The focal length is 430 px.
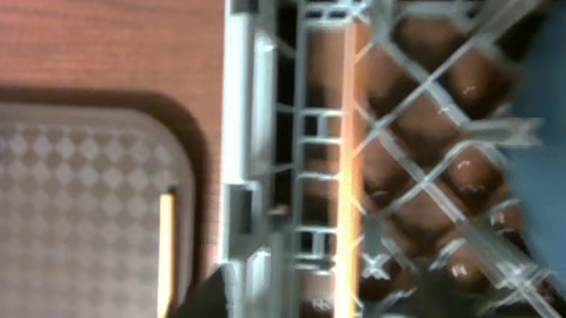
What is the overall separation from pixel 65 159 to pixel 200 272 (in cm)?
11.7

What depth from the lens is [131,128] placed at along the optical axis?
0.281 meters

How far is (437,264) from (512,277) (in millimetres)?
38

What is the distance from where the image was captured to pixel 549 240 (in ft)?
0.552

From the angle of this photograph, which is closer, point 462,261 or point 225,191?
point 225,191

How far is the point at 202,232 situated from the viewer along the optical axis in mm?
275

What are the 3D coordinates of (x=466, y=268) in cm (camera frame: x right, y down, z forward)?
(10.4, 6.2, 23.9)

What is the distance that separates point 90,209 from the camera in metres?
0.290

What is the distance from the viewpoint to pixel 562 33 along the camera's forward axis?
16.1 cm

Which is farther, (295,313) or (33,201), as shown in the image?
(33,201)

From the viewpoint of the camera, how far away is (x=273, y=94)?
0.201 m

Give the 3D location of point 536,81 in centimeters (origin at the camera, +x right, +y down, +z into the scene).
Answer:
(10.3, -3.2, 16.6)

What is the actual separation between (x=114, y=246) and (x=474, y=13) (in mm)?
260

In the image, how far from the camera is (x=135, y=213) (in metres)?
0.284

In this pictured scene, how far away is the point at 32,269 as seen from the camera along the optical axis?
302mm

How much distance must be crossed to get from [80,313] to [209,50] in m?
0.193

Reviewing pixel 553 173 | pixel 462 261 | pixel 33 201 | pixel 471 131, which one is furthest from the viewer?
pixel 33 201

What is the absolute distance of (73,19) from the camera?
0.286 m

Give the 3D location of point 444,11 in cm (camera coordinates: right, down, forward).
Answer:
(8.9, -8.1, 22.5)

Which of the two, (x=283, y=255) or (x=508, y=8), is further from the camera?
(x=283, y=255)

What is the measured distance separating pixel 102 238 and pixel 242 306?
0.152 m

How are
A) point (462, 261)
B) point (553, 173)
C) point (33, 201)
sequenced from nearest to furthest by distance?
point (553, 173) < point (462, 261) < point (33, 201)

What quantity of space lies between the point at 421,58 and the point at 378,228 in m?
0.100
